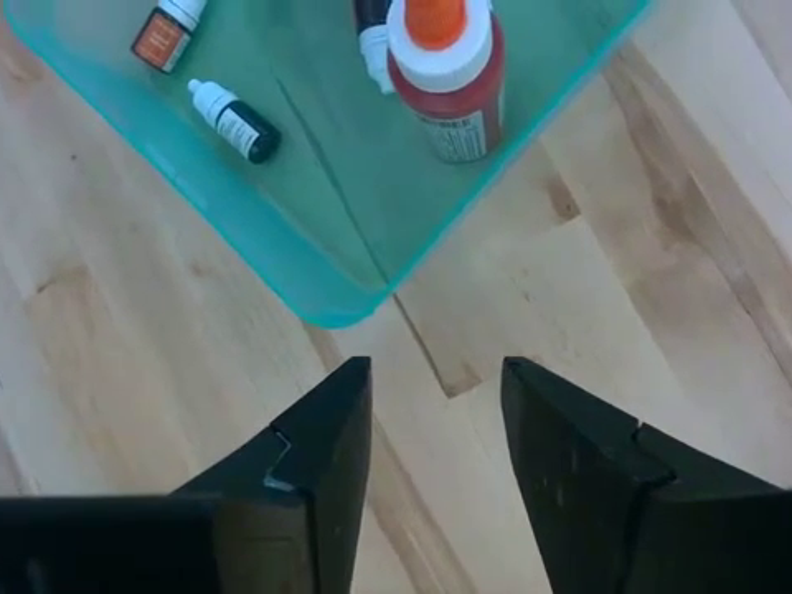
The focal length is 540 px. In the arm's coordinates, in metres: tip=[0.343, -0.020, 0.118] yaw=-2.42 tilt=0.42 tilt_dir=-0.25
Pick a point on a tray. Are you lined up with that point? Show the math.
Tray: at (276, 223)
Where the gripper would land: (494, 334)
Error right in the picture: about -0.099 m
Error up in the picture: about 0.050 m
Picture right, in the arm's axes = (cos(yaw), sin(yaw)) = (cos(-2.42), sin(-2.42)) = (-0.751, -0.661)
Picture up, in the arm's axes = (-sin(yaw), cos(yaw)) = (0.661, -0.751)
Move = error right * picture right + error up * picture up = -0.099 * (-0.751, -0.661) + 0.050 * (0.661, -0.751) = (0.107, 0.028) m
Target = tip + move = (0.343, -0.020) + (0.107, 0.028) = (0.450, 0.008) m
Distance to move = sqrt(0.107^2 + 0.028^2) = 0.111 m
Lined up (within 0.02 m)? 0.111 >= 0.02, so no
